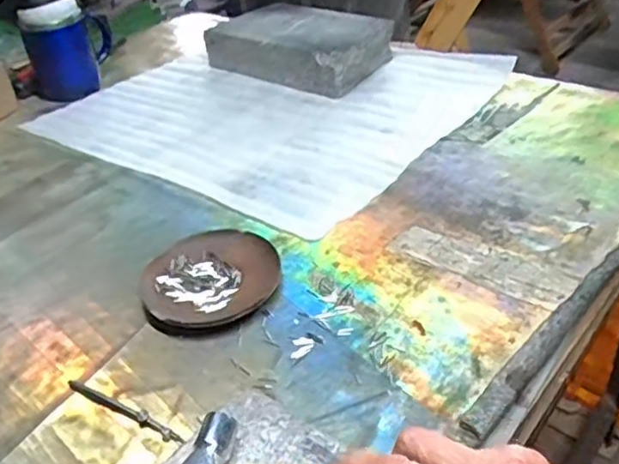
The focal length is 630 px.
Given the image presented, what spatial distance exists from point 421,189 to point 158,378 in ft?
1.032

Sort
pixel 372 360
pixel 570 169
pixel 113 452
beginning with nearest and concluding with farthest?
pixel 113 452 < pixel 372 360 < pixel 570 169

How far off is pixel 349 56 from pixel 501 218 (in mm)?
330

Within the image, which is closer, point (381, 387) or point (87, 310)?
point (381, 387)

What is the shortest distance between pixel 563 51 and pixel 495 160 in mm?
1766

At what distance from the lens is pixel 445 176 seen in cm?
63.4

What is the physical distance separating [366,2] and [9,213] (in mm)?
1257

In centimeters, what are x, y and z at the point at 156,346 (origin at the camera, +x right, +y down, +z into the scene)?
(-11.6, 8.6, 47.6)

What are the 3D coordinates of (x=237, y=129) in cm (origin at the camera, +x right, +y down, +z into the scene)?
(-8.7, -12.5, 76.0)

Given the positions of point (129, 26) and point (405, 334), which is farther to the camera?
point (129, 26)

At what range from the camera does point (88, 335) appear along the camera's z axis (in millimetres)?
489

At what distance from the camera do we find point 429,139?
0.702 metres

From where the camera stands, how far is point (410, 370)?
0.440 m

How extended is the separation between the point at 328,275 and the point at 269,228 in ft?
0.305

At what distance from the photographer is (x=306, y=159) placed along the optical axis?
0.677 m

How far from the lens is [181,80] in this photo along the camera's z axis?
2.970 ft

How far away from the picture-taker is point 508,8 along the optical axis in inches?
84.06

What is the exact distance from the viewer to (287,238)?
577 mm

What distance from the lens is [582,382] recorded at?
1017mm

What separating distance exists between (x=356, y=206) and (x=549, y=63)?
194.7 centimetres

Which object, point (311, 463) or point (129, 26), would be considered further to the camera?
point (129, 26)

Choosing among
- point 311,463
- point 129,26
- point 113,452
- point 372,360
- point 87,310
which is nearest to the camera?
point 311,463

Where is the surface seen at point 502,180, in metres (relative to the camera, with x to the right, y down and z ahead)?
(0.192, -0.051, 0.626)
